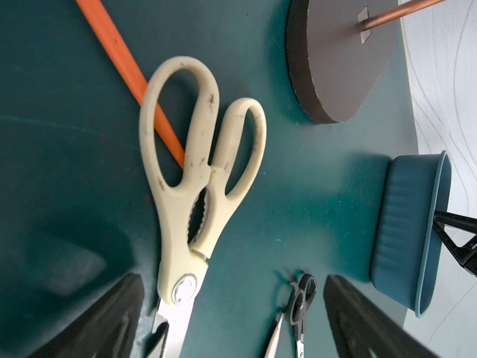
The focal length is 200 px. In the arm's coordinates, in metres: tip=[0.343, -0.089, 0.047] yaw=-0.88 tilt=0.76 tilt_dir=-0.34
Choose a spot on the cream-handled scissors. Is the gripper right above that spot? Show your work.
Cream-handled scissors: pixel (182, 264)
Where the gripper would land: (206, 263)
Gap right in the picture: about -0.015 m
Gap up in the picture: about 0.005 m
Picture right, in the arm's axes = (cos(yaw), sin(yaw)) = (cos(-0.88), sin(-0.88)) = (0.637, -0.771)
Picture up, in the arm's axes = (-sin(yaw), cos(yaw)) = (0.771, 0.637)
Move = gap right * picture right + gap up * picture up = -0.015 * (0.637, -0.771) + 0.005 * (0.771, 0.637) = (-0.006, 0.015) m
Target = tip + move = (0.343, -0.089) + (-0.006, 0.015) = (0.337, -0.074) m
Distance to move = sqrt((-0.006)^2 + 0.015^2) = 0.016 m
Lined up (within 0.02 m)? 0.016 < 0.02, so yes
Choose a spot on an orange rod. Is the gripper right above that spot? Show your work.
Orange rod: pixel (128, 66)
Where the gripper would land: (206, 263)
Gap right in the picture: about -0.035 m
Gap up in the picture: about 0.095 m
Picture right, in the arm's axes = (cos(yaw), sin(yaw)) = (cos(-0.88), sin(-0.88)) = (0.637, -0.771)
Picture up, in the arm's axes = (-sin(yaw), cos(yaw)) = (0.771, 0.637)
Move = gap right * picture right + gap up * picture up = -0.035 * (0.637, -0.771) + 0.095 * (0.771, 0.637) = (0.051, 0.087) m
Target = tip + move = (0.343, -0.089) + (0.051, 0.087) = (0.394, -0.002) m
Distance to move = sqrt(0.051^2 + 0.087^2) = 0.101 m
Lined up (within 0.02 m)? 0.101 >= 0.02, so no
